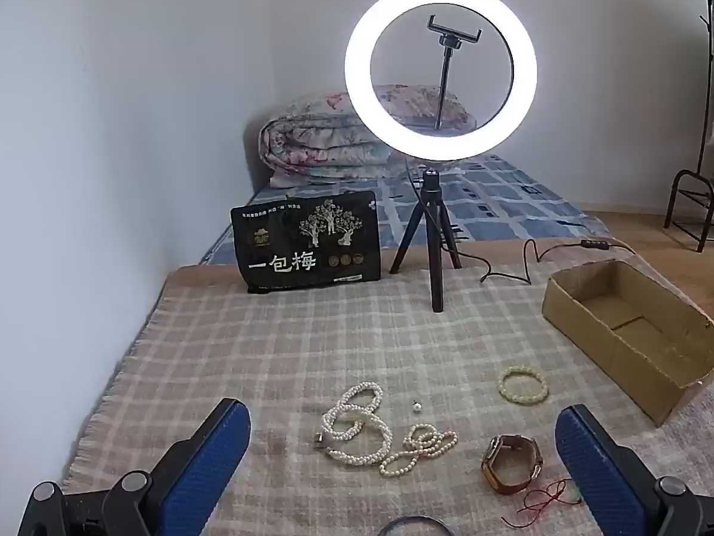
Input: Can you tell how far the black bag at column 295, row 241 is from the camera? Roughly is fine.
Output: 57 cm
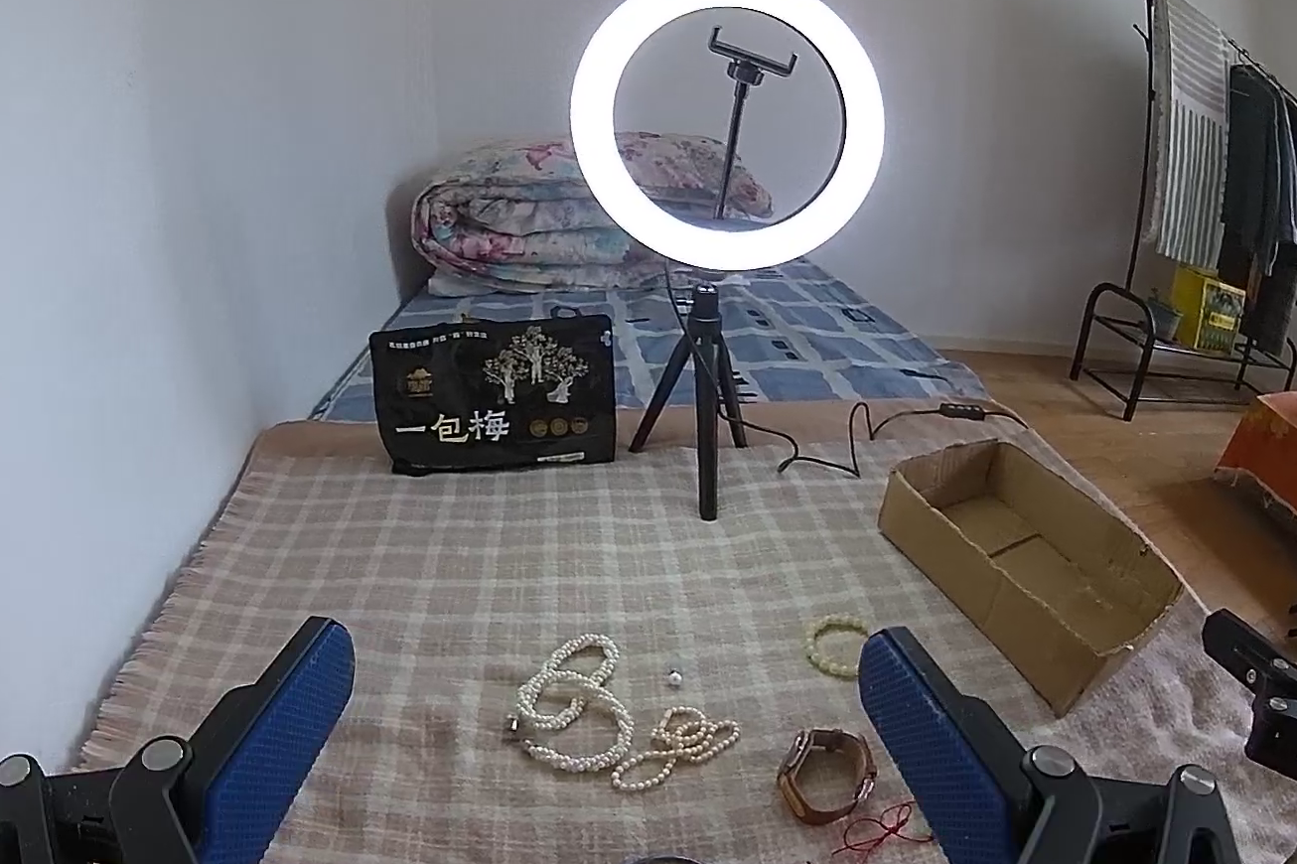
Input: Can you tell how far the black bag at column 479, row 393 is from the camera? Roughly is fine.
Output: 58 cm
